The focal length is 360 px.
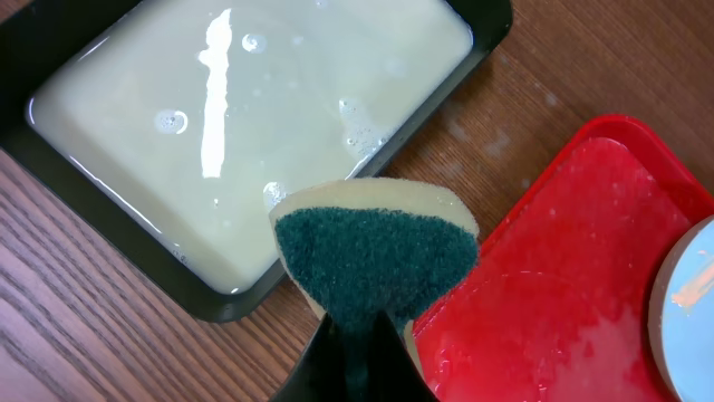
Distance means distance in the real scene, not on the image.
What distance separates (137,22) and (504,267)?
0.944 feet

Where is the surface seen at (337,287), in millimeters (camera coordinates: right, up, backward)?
(-5, -19, -82)

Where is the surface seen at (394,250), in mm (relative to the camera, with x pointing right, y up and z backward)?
(8, -11, -82)

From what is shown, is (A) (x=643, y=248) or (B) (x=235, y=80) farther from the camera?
(A) (x=643, y=248)

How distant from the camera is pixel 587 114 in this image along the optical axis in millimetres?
280

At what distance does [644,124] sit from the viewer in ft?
0.888

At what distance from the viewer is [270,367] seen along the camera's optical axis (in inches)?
8.75

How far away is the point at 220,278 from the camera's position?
0.711 feet

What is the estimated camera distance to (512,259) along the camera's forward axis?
25.6 centimetres

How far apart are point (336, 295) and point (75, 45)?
9.06 inches

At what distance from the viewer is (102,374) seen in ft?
0.674

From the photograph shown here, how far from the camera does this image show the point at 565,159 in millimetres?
267

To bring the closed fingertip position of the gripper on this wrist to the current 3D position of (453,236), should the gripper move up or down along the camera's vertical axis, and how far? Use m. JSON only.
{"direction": "up", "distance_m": 0.026}

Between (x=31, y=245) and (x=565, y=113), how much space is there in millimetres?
365

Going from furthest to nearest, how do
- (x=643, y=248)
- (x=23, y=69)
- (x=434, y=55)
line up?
1. (x=643, y=248)
2. (x=434, y=55)
3. (x=23, y=69)

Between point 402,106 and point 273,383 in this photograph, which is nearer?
point 273,383

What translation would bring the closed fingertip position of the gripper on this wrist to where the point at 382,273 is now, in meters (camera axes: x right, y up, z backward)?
(0.007, 0.018, 0.013)

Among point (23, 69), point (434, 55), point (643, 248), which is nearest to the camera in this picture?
point (23, 69)

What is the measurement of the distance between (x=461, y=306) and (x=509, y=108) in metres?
0.148

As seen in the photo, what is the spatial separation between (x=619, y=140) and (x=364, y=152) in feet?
0.669

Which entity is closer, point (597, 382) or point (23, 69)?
point (23, 69)

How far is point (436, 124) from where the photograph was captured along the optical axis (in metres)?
0.256

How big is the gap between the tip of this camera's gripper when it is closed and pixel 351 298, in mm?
17

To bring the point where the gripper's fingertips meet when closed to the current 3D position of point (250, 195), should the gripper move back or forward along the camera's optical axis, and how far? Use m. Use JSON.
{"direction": "forward", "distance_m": 0.129}

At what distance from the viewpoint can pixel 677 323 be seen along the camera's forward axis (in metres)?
0.272

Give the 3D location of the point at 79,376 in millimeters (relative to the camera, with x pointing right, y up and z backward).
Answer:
(-158, -99, -203)

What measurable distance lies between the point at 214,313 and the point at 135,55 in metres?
0.163
